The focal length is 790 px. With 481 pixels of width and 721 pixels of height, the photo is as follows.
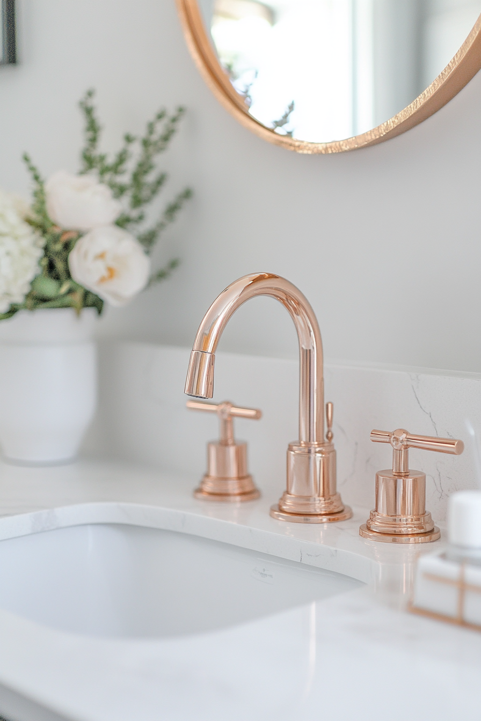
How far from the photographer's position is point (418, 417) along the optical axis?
832mm

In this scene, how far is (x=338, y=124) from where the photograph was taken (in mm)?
905

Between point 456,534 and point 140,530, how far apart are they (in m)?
0.45

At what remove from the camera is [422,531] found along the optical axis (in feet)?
2.52

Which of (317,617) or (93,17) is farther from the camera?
(93,17)

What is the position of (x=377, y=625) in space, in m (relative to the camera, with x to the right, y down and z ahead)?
(0.10, 0.19, 0.57)

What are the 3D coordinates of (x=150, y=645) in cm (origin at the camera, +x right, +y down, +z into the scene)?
(-6, 19, 53)

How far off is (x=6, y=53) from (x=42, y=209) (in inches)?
17.7

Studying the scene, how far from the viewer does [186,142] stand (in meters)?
1.11

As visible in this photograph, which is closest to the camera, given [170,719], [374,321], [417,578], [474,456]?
[170,719]

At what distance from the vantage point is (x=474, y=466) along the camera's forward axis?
79 centimetres

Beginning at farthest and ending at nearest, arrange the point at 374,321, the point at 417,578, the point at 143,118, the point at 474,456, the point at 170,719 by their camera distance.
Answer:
the point at 143,118, the point at 374,321, the point at 474,456, the point at 417,578, the point at 170,719

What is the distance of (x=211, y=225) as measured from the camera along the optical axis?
1.10 meters

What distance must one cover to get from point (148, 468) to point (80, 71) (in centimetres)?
63

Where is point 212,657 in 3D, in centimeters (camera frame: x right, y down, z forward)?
(-2, 19, 52)

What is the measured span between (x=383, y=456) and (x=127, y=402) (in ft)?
1.41

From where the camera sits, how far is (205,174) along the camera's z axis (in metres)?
1.09

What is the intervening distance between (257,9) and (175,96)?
20 cm

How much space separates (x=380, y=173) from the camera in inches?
35.7

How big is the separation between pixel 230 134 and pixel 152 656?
28.8 inches

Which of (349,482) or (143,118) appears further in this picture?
(143,118)

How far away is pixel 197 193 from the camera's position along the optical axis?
1.11 metres

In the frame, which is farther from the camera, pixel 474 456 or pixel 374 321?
pixel 374 321
